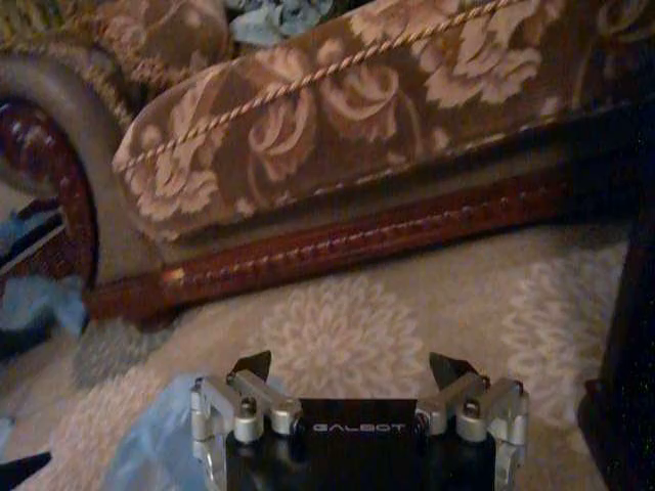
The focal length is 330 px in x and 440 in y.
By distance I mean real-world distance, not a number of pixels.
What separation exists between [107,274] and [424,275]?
0.839 meters

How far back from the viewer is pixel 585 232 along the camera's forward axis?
795mm

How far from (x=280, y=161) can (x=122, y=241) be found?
1.593ft

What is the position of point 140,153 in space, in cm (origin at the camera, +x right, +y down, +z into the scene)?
(-38.7, -15.1, 67.1)

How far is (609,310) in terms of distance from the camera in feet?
2.120

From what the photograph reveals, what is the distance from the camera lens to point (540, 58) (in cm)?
54.9

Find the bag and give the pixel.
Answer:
[153,445]

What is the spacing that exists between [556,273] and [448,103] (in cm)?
40.9

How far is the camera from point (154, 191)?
68.8 centimetres

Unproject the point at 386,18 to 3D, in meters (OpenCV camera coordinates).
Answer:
(0.097, -0.310, 0.584)

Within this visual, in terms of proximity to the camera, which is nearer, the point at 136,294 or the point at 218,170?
the point at 218,170

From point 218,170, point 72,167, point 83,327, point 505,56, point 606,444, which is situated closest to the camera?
point 606,444

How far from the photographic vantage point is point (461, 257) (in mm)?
859

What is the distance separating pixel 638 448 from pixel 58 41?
3.763 feet

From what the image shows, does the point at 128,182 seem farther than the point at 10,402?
No

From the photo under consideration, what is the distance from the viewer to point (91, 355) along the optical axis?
1010mm

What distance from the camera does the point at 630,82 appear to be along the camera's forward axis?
0.548 metres

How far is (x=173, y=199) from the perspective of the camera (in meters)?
0.690
